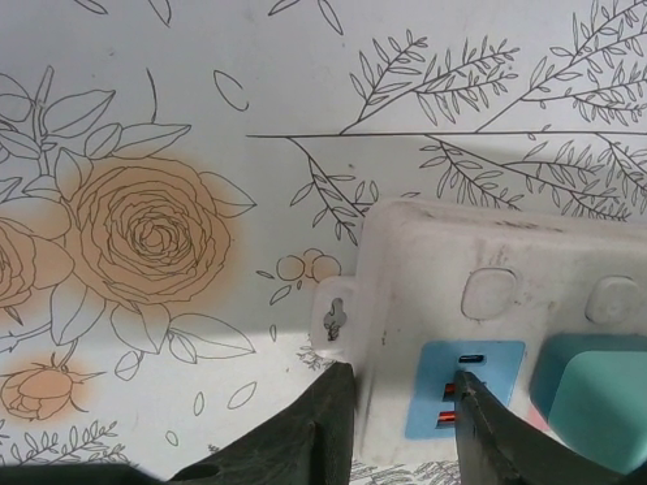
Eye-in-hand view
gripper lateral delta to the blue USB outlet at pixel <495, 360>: 0.027 m to the right
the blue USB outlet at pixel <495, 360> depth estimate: 0.149 m
